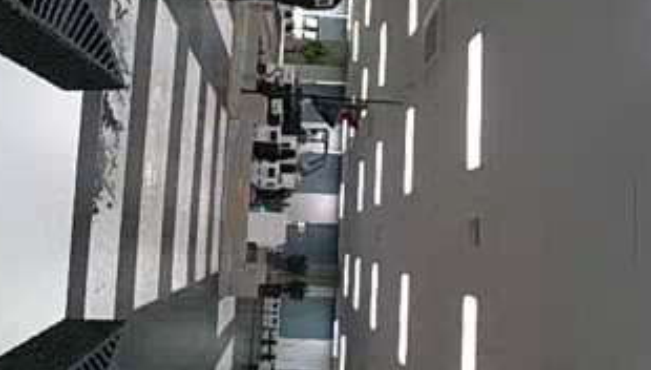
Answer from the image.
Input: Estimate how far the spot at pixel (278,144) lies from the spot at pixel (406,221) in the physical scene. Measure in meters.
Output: 3.68
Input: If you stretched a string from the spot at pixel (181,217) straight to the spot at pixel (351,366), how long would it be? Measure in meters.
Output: 7.72
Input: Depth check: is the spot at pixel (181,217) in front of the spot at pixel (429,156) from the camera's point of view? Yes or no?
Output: yes
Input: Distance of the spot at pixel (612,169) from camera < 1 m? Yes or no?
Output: no
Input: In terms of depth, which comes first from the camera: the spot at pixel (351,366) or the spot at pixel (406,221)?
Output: spot at pixel (406,221)
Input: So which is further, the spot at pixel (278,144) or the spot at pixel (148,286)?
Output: spot at pixel (278,144)
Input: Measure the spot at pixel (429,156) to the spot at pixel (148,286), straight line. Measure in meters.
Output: 3.78
